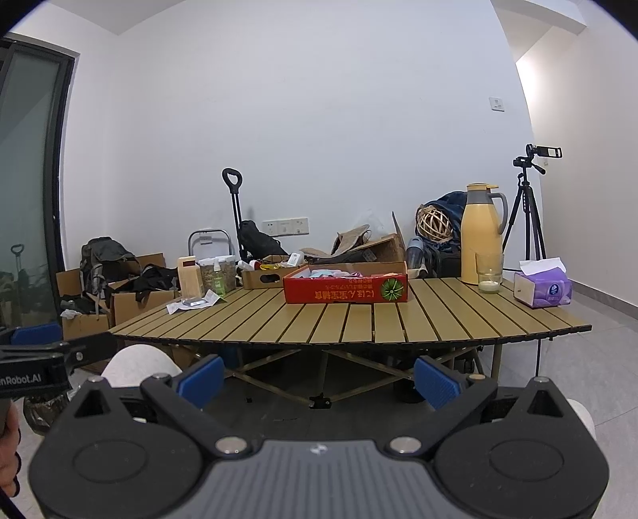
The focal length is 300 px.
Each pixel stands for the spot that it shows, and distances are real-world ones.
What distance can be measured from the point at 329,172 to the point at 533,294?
119.9cm

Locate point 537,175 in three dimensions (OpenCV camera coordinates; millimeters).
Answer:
(1238, -639, 1262)

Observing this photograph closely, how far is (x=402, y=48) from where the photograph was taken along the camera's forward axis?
1232mm

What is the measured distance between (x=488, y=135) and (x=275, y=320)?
1495 mm

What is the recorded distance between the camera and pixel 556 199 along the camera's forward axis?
1.85m

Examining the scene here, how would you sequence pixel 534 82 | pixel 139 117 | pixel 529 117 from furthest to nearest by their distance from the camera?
pixel 534 82 → pixel 139 117 → pixel 529 117

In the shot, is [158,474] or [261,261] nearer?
[158,474]

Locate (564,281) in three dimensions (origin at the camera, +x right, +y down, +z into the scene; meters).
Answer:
(0.569, -0.016, 0.519)

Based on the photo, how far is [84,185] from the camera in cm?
149.4

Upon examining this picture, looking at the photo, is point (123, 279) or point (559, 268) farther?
point (123, 279)

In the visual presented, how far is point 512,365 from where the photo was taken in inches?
45.26

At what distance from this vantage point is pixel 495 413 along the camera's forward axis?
0.07 metres

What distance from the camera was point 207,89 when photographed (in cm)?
144.6

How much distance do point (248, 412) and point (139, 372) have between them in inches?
35.83

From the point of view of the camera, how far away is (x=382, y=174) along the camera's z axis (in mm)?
1429

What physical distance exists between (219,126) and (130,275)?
1.06 metres

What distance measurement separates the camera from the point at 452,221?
1243 mm

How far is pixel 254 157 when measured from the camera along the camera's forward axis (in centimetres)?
151.0

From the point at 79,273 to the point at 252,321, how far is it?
1618mm

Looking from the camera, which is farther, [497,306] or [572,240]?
[572,240]

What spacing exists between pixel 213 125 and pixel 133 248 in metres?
0.98

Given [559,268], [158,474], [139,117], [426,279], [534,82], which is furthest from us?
[534,82]

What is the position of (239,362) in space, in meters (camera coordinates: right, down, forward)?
(-0.184, 0.169, 0.648)
